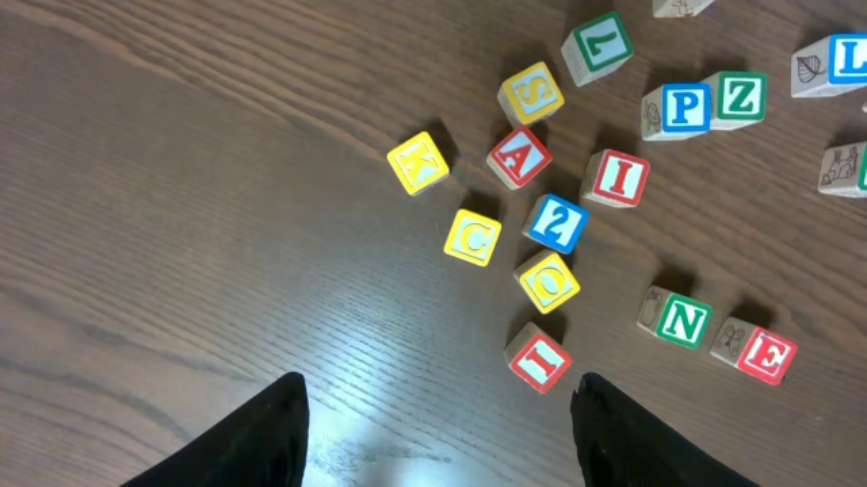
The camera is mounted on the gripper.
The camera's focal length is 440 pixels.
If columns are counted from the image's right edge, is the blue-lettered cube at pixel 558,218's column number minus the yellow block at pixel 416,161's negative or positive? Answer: negative
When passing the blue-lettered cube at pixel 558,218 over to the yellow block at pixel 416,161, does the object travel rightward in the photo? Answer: no
